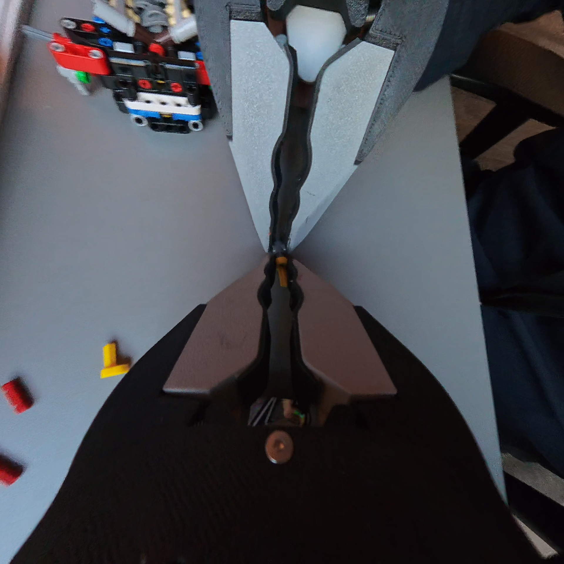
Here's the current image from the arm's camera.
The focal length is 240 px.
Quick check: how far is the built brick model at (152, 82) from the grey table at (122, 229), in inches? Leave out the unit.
3.3
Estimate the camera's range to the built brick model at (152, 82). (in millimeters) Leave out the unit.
130
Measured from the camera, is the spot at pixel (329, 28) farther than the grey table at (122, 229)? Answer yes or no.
No
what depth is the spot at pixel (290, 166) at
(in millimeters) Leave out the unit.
170
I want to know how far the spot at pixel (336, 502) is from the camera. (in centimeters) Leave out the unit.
4.3
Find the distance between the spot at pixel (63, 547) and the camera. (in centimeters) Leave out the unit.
3.8
